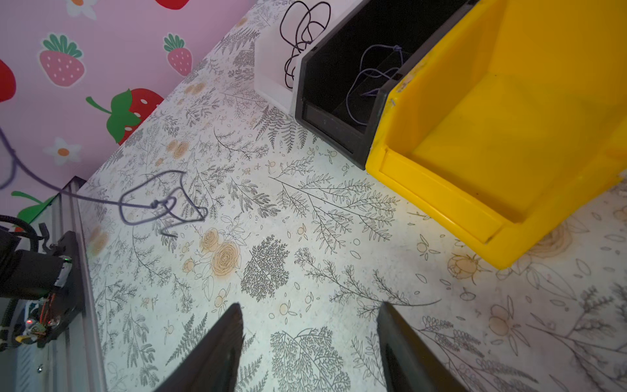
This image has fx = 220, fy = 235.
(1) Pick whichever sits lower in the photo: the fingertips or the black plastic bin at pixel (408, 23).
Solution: The fingertips.
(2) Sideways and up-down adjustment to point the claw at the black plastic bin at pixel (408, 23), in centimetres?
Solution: 11.6 cm to the right, 13.9 cm up.
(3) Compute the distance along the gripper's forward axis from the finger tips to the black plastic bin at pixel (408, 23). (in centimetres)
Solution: Roughly 26.0 cm.
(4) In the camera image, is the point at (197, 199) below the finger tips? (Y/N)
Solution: N.
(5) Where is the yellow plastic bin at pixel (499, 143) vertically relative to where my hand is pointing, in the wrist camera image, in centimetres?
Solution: 3.6 cm up.
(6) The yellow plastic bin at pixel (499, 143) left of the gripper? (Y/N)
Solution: N.
